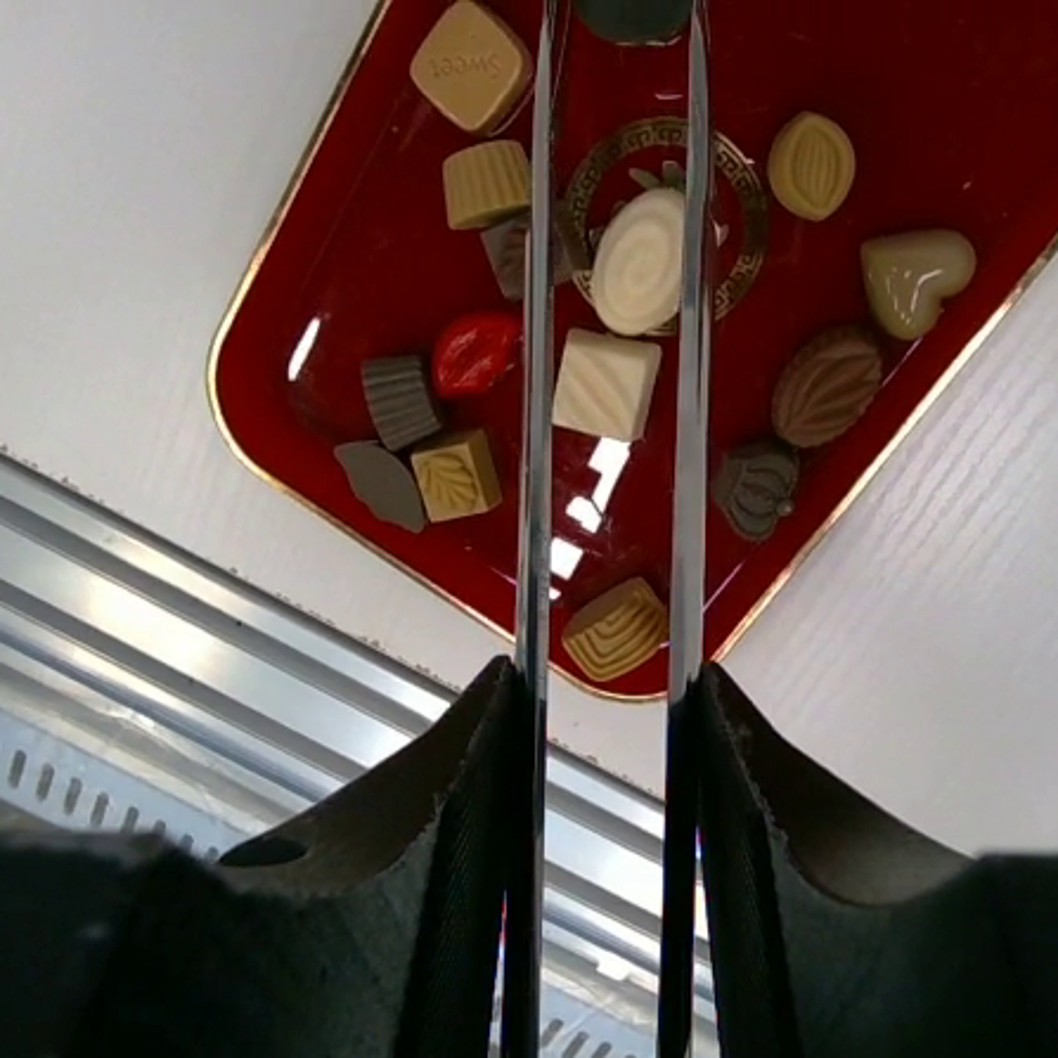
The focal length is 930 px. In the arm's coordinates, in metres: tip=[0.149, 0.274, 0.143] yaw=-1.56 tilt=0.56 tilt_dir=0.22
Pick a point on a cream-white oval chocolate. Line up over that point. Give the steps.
Cream-white oval chocolate: pixel (637, 261)
Spot straight below the gripper: (673, 488)
Error right in the image ≈ -0.010 m
Error up in the image ≈ 0.063 m
Image right, in the arm's axes = (cos(yaw), sin(yaw)) = (cos(-1.56), sin(-1.56)) = (0.011, -1.000)
Image up, in the arm's axes = (-sin(yaw), cos(yaw)) = (1.000, 0.011)
Move = error right × image right + error up × image up = -0.010 × (0.011, -1.000) + 0.063 × (1.000, 0.011) = (0.063, 0.011) m
New position = tip + move = (0.149, 0.274) + (0.063, 0.011) = (0.212, 0.285) m
Length of the move = √(0.063² + 0.011²) = 0.064 m
Lined up before the move (within 0.02 m)? 0.064 ≥ 0.02, so no
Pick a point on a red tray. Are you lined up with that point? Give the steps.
Red tray: pixel (990, 117)
Spot straight below the gripper: (673, 488)
Error right in the image ≈ 0.076 m
Error up in the image ≈ 0.098 m
Image right, in the arm's axes = (cos(yaw), sin(yaw)) = (cos(-1.56), sin(-1.56)) = (0.011, -1.000)
Image up, in the arm's axes = (-sin(yaw), cos(yaw)) = (1.000, 0.011)
Move = error right × image right + error up × image up = 0.076 × (0.011, -1.000) + 0.098 × (1.000, 0.011) = (0.099, -0.075) m
New position = tip + move = (0.149, 0.274) + (0.099, -0.075) = (0.248, 0.199) m
Length of the move = √(0.099² + (-0.075)²) = 0.124 m
Lined up (within 0.02 m)? 0.124 ≥ 0.02, so no
